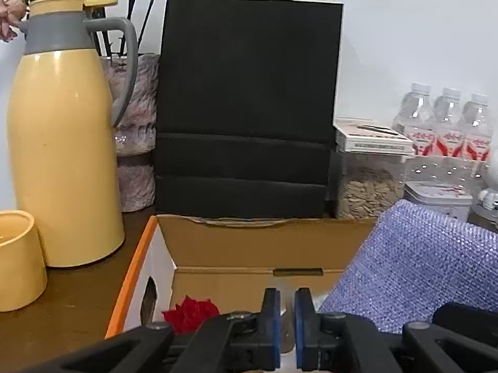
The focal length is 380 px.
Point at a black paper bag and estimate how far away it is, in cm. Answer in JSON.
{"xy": [247, 102], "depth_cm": 51.7}
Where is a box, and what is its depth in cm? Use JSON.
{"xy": [233, 231], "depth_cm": 41.3}
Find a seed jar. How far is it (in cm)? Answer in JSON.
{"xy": [368, 186], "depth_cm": 56.2}
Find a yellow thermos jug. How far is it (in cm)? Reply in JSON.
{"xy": [61, 144], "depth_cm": 35.7}
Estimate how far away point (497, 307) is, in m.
0.136
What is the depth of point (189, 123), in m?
0.523
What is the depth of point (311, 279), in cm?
43.3
